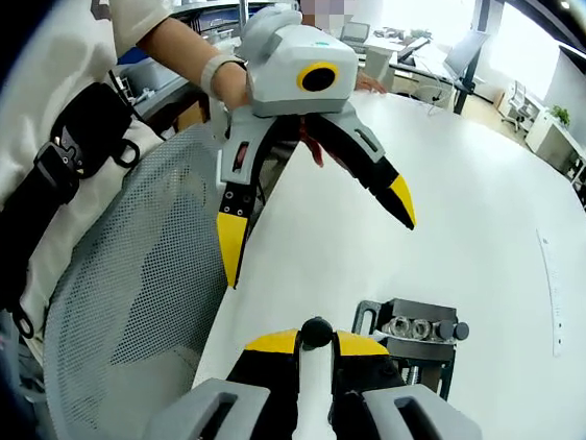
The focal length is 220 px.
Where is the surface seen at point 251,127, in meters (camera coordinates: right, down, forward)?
(-0.033, -0.071, 0.158)

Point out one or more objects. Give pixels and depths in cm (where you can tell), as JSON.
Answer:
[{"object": "dark rubber stopper", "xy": [315, 327], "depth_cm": 11.4}, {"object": "grey mesh chair", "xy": [147, 306]}, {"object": "black vise", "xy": [419, 351], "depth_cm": 16.0}]

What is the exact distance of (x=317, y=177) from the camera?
363 mm

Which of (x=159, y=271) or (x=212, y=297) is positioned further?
(x=212, y=297)

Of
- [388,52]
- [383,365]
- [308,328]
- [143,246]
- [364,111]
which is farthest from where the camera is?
[388,52]

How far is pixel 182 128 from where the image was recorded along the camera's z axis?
1353mm

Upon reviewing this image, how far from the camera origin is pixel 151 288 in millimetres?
208

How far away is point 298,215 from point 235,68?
0.706ft

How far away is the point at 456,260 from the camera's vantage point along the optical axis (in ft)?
0.84

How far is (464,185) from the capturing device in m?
0.34

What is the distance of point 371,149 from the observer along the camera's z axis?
0.18 m

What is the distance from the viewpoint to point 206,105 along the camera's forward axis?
4.896ft

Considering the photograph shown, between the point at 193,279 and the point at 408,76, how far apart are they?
13.142ft

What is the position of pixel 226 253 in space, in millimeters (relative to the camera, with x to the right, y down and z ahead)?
(-45, 23, 145)

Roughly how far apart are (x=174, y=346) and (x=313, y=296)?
0.19m

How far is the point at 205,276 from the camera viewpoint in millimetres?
270

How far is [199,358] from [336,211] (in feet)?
0.95

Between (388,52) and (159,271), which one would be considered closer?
(159,271)
